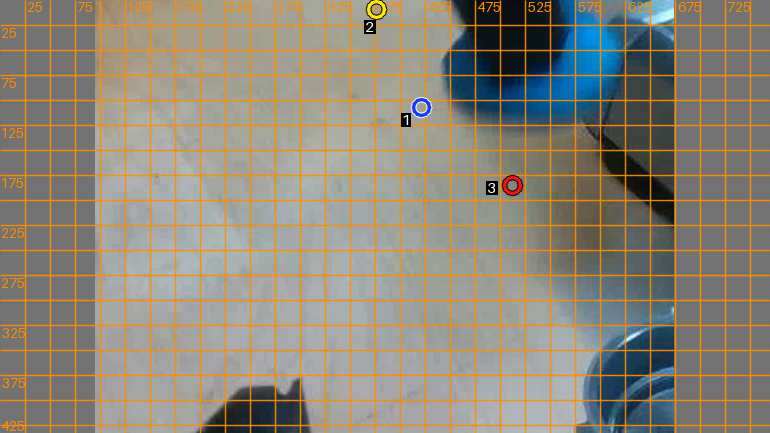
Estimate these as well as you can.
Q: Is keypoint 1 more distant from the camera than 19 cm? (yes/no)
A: yes
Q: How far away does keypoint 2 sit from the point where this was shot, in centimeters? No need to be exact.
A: 48 cm
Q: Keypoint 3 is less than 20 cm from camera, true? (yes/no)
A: no
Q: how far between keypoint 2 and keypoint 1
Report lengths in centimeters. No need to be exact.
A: 8 cm
